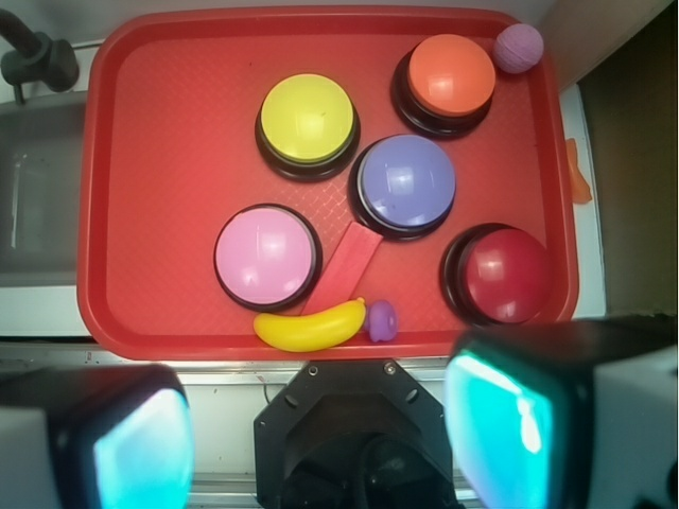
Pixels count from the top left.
What depth would a depth sensor at the camera report for the purple button seen at (x=405, y=181)? I need it in mm. Tell me briefly.
I'd say 262 mm.

Depth estimate for pixel (x=285, y=258), please. I need it in mm. Tell me briefly.
About 258 mm.

Is the gap between the camera and pixel (x=333, y=317) smaller than 100 mm?
no

